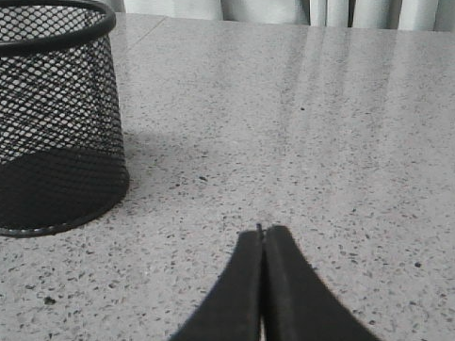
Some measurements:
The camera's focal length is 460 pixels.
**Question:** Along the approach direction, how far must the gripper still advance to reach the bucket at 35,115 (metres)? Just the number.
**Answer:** 0.096

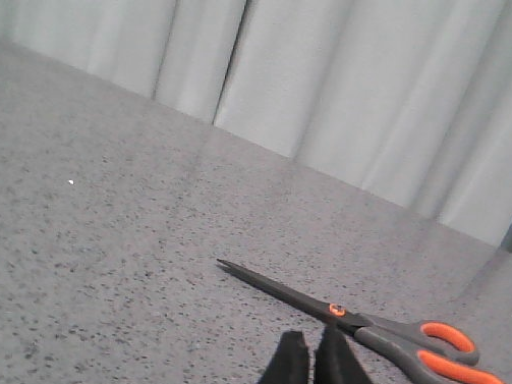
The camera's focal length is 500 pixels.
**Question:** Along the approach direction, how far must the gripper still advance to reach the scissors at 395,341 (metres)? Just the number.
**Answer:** 0.164

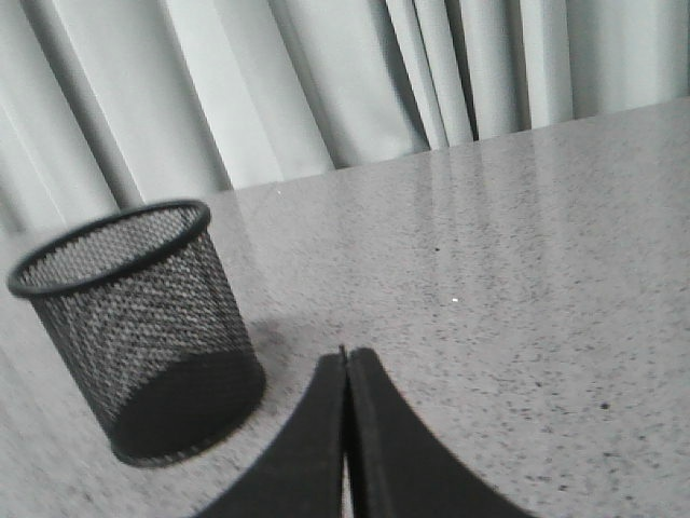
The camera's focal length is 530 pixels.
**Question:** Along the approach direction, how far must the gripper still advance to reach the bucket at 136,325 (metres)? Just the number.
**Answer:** 0.097

